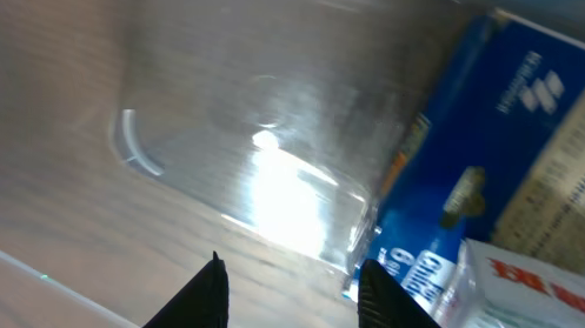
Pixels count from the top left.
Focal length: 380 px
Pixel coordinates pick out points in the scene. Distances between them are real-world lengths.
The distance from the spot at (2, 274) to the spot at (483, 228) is 9.6 in.
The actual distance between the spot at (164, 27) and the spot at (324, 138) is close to 3.1 in.
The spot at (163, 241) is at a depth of 7.2 in.
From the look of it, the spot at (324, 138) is 6.0 in from the camera.
